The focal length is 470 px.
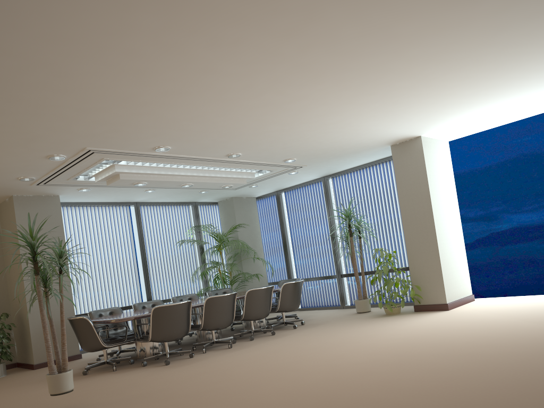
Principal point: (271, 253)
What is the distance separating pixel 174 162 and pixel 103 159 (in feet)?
3.83

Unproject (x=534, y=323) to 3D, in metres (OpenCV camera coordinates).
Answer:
(3.28, 0.87, 5.84)

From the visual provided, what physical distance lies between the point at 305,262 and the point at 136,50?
26.8 ft

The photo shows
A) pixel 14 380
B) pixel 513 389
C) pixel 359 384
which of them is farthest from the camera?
pixel 14 380

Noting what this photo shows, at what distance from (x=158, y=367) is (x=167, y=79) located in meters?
3.92

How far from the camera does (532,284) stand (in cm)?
3069

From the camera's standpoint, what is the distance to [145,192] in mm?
9398

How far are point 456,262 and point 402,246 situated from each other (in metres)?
1.36

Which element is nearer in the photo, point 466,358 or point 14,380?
point 466,358

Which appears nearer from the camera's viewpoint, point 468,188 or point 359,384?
point 359,384

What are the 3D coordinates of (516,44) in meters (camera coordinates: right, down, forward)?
(2.48, -2.12, 4.76)

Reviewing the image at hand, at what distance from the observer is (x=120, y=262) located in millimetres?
10174

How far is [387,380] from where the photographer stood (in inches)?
166

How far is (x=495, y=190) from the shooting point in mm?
31418

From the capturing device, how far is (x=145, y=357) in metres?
6.83

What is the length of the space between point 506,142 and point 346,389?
105 ft

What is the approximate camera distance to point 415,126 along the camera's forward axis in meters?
7.40

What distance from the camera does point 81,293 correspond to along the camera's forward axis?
31.3 ft

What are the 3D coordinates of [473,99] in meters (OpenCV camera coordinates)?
(2.75, -2.11, 6.40)

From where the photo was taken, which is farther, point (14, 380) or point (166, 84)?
point (14, 380)

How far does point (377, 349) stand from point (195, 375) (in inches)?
87.1

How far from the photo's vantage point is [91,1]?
3066 mm

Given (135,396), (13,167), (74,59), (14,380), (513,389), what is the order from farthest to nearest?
(14,380), (13,167), (135,396), (74,59), (513,389)
